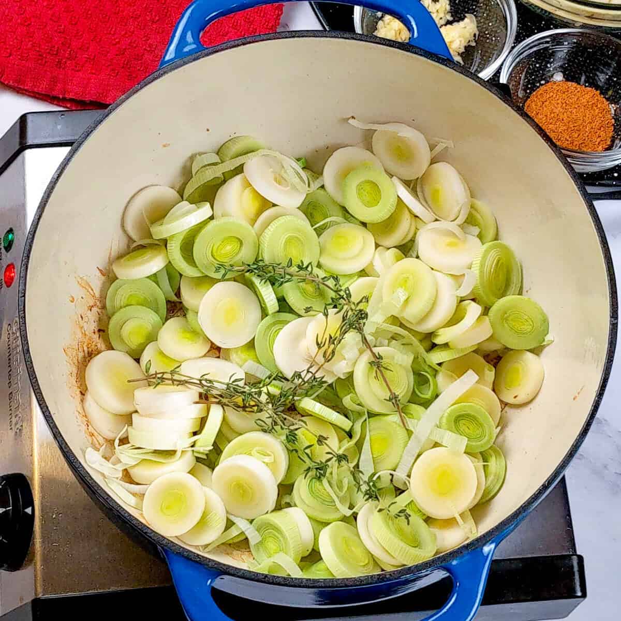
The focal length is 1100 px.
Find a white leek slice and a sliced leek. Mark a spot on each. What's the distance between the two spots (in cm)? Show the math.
White leek slice: at (432, 419), depth ≈ 52.8 cm
Sliced leek: at (230, 314), depth ≈ 54.4 cm
Difference in the image plane ≈ 11.1 cm
Depth difference = 54.4 - 52.8 = 1.6 cm
Straight-line distance = √(difference in the image plane² + depth difference²) = √(11.1² + 1.6²) = 11.2 cm
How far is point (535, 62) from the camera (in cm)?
70.7
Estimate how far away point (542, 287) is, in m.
0.56
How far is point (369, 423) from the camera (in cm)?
53.5
